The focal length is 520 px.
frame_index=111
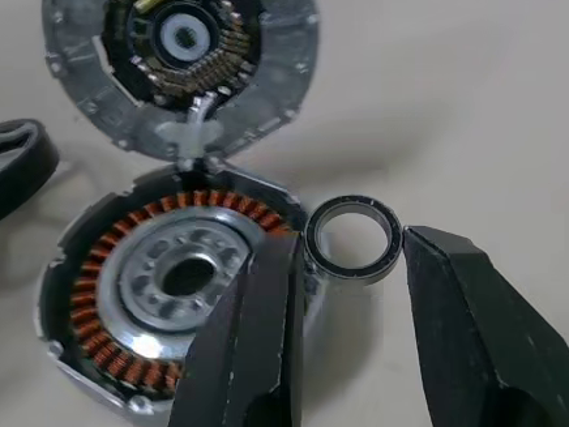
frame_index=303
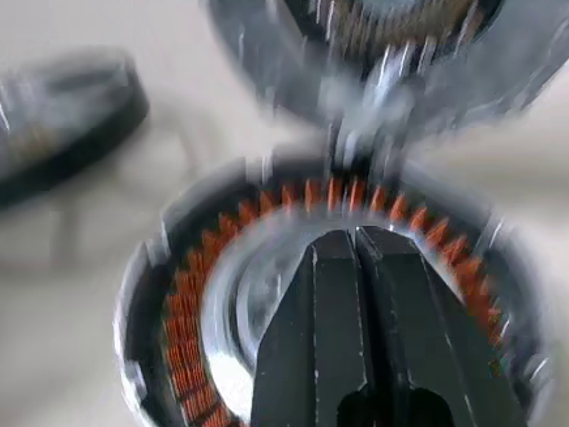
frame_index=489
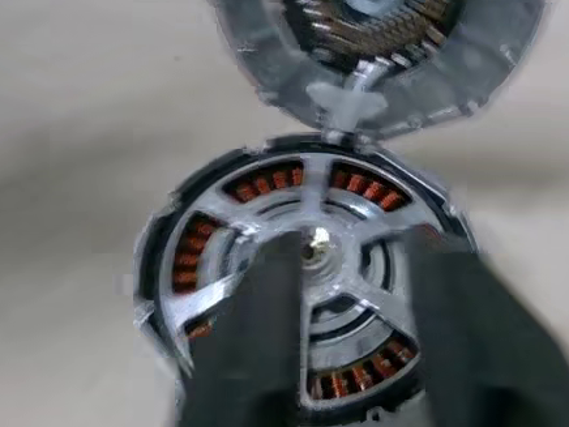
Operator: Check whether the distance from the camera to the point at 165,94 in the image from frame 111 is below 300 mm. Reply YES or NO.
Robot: YES.
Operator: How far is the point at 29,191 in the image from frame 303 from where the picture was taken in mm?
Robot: ~132 mm.
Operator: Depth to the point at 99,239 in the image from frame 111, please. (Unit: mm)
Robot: ~184 mm.
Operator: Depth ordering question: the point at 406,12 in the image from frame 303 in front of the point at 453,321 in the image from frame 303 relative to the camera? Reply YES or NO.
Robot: NO.
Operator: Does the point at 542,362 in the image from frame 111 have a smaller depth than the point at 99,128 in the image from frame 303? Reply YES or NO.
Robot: YES.
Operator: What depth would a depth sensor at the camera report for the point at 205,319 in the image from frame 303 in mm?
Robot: ~110 mm.
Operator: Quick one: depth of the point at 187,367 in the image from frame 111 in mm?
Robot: ~68 mm.
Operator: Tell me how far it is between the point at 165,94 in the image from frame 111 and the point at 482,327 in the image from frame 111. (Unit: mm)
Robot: ~144 mm.
